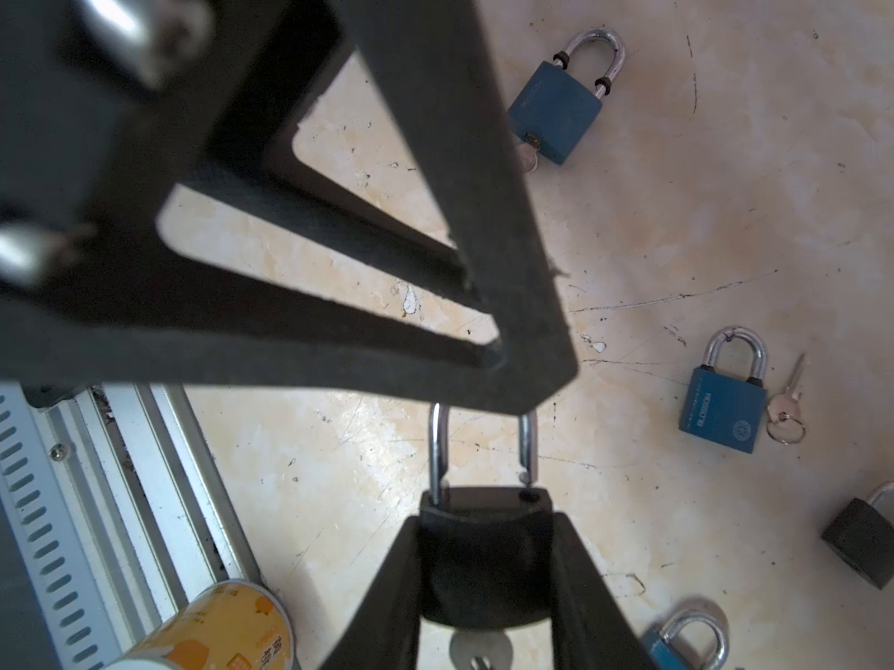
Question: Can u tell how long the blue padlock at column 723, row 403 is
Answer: 6.5 cm

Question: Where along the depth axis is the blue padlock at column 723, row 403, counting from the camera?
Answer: 20.3 cm

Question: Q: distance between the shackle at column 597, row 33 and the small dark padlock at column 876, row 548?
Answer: 31.3 cm

